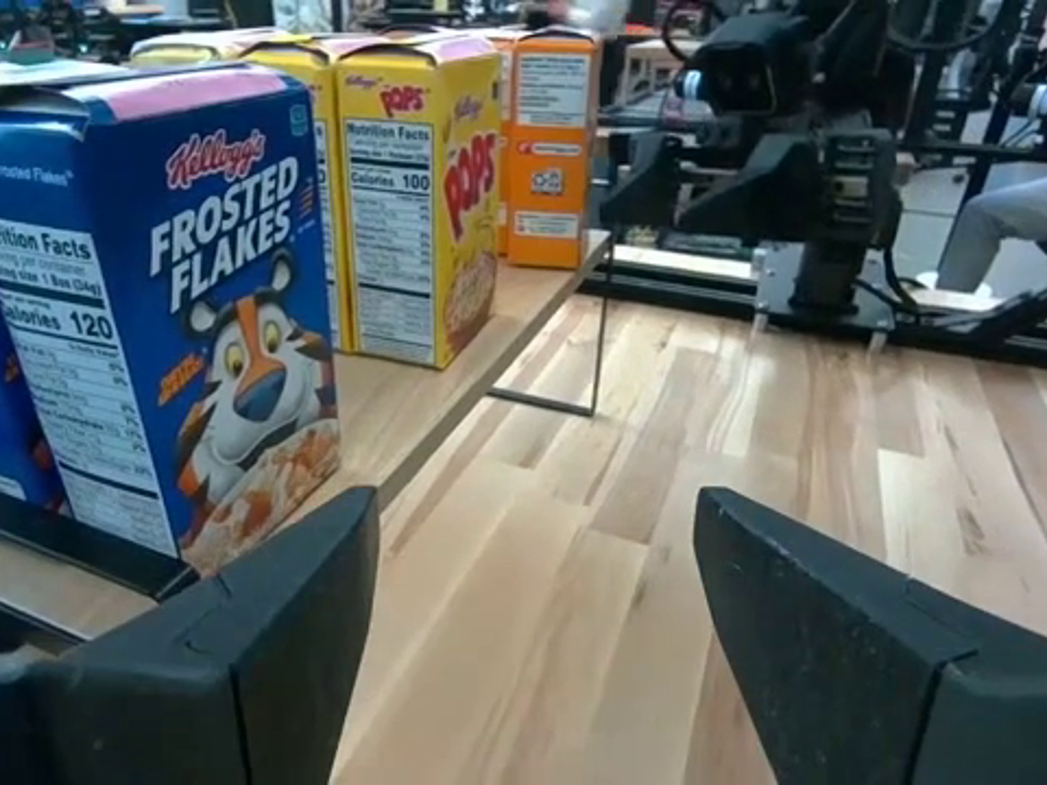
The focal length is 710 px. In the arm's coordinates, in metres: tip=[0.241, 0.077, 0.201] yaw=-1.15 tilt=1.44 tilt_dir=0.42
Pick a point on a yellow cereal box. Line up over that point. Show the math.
Yellow cereal box: pixel (299, 55)
Spot straight below the gripper: below the image
Gap right in the image ~ -0.078 m
Gap up in the image ~ 0.202 m
Image right, in the arm's axes = (cos(yaw), sin(yaw)) = (cos(-1.15), sin(-1.15)) = (0.408, -0.913)
Image up, in the arm's axes = (-sin(yaw), cos(yaw)) = (0.913, 0.408)
Move = gap right * image right + gap up * image up = -0.078 * (0.408, -0.913) + 0.202 * (0.913, 0.408) = (0.153, 0.154) m
New position = tip + move = (0.241, 0.077) + (0.153, 0.154) = (0.394, 0.231) m
Length of the move = sqrt(0.153**2 + 0.154**2) = 0.217 m
Lined up to begin with (within 0.02 m)? 0.217 >= 0.02, so no
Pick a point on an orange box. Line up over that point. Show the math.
Orange box: pixel (557, 51)
Spot straight below the gripper: below the image
Gap right in the image ~ 0.028 m
Gap up in the image ~ 0.312 m
Image right, in the arm's axes = (cos(yaw), sin(yaw)) = (cos(-1.15), sin(-1.15)) = (0.408, -0.913)
Image up, in the arm's axes = (-sin(yaw), cos(yaw)) = (0.913, 0.408)
Move = gap right * image right + gap up * image up = 0.028 * (0.408, -0.913) + 0.312 * (0.913, 0.408) = (0.296, 0.102) m
New position = tip + move = (0.241, 0.077) + (0.296, 0.102) = (0.537, 0.179) m
Length of the move = sqrt(0.296**2 + 0.102**2) = 0.313 m
Lined up to begin with (within 0.02 m)? 0.313 >= 0.02, so no
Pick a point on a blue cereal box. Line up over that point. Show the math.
Blue cereal box: pixel (140, 177)
Spot straight below the gripper: below the image
Gap right in the image ~ -0.079 m
Gap up in the image ~ 0.058 m
Image right, in the arm's axes = (cos(yaw), sin(yaw)) = (cos(-1.15), sin(-1.15)) = (0.408, -0.913)
Image up, in the arm's axes = (-sin(yaw), cos(yaw)) = (0.913, 0.408)
Move = gap right * image right + gap up * image up = -0.079 * (0.408, -0.913) + 0.058 * (0.913, 0.408) = (0.021, 0.096) m
New position = tip + move = (0.241, 0.077) + (0.021, 0.096) = (0.262, 0.173) m
Length of the move = sqrt(0.021**2 + 0.096**2) = 0.098 m
Lined up to begin with (within 0.02 m)? 0.098 >= 0.02, so no
